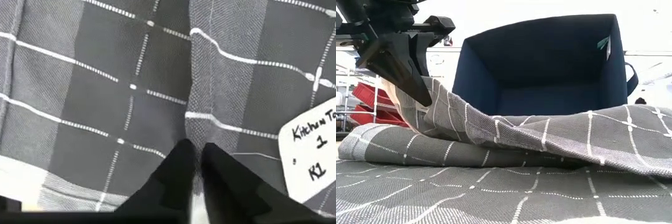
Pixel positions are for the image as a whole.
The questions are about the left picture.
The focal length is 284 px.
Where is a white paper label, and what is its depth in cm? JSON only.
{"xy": [319, 150], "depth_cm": 14.7}
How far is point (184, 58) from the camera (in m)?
0.144
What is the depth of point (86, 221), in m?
0.034
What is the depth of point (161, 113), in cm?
15.0
